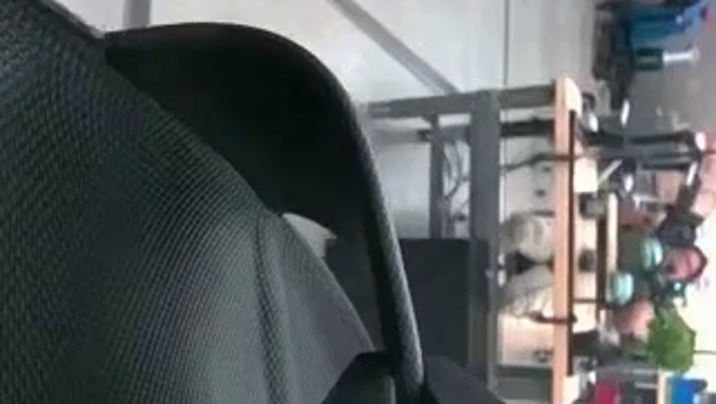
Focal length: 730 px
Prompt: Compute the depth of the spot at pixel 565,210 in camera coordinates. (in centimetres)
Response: Looks like 279.5 centimetres.

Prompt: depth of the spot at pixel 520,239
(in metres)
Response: Its depth is about 3.803 metres.

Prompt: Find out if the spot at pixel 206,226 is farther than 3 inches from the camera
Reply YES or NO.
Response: YES

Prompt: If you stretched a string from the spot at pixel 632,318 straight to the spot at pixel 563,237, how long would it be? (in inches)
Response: Just about 16.6 inches.

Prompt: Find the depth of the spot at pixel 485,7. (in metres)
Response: The camera is 4.608 metres from the spot at pixel 485,7.

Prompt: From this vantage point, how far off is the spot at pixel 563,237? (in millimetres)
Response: About 2779 millimetres from the camera.

